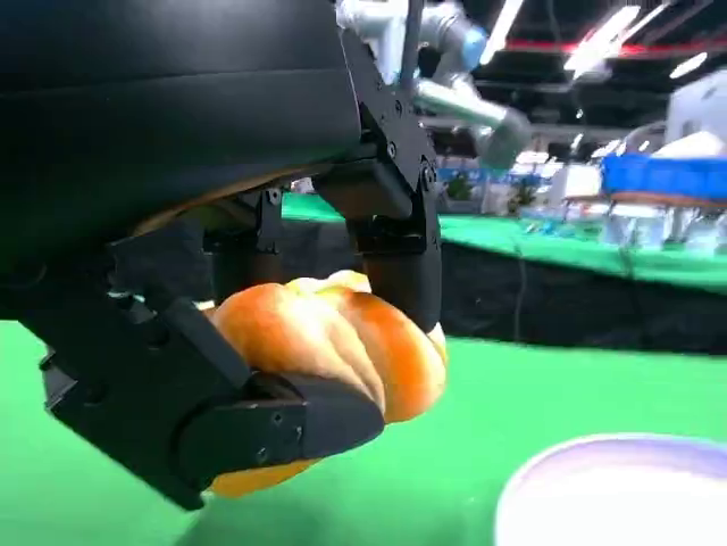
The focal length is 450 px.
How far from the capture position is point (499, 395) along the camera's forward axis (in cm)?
34.3

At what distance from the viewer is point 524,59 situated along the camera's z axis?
16.629ft

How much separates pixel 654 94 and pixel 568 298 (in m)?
5.464

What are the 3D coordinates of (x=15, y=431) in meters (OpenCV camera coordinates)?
(-0.196, 0.087, 0.245)

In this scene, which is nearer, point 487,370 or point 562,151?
point 487,370

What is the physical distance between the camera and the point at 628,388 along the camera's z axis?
374 mm

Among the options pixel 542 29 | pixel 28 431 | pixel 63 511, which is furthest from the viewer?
pixel 542 29

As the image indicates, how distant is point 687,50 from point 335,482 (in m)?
6.302

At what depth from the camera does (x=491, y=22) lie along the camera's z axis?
13.767 ft

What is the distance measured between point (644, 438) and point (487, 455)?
0.082m

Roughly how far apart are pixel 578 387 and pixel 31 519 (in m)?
0.364

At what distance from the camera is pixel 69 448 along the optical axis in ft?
0.764

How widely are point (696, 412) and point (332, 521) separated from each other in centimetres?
30.0

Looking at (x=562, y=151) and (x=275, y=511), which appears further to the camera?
(x=562, y=151)

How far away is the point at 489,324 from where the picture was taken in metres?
0.776

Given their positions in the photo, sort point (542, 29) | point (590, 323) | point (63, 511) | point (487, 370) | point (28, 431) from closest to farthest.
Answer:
point (63, 511) → point (28, 431) → point (487, 370) → point (590, 323) → point (542, 29)

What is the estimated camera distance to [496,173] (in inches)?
57.71

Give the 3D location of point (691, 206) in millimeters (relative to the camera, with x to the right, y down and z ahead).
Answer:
(591, -126, 813)

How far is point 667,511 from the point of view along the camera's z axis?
202mm

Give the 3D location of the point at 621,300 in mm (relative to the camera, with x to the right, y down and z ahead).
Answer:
(429, 45, 755)

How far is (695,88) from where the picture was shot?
1.294 m

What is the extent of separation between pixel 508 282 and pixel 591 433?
0.490 meters

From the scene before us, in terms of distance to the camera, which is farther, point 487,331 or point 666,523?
point 487,331
